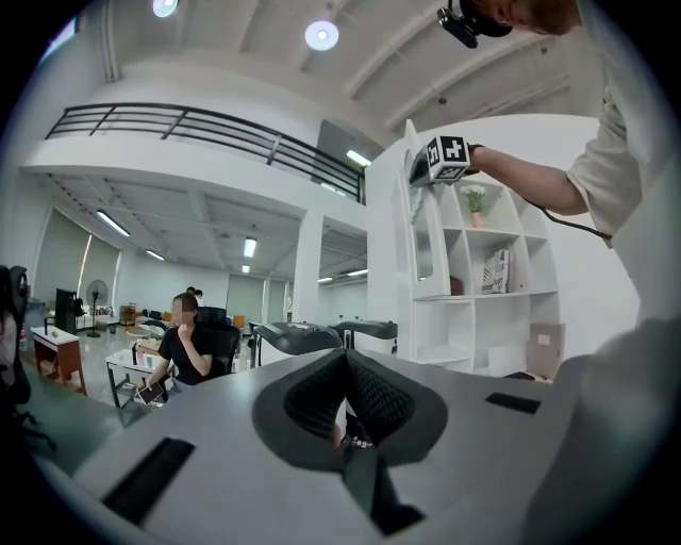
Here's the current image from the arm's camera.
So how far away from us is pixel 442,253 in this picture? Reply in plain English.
Estimated at 0.4 m.

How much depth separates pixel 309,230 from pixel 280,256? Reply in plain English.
About 2.3 m.

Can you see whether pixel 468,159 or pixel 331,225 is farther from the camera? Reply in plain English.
That would be pixel 331,225.

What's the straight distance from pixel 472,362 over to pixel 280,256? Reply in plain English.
About 4.4 m.

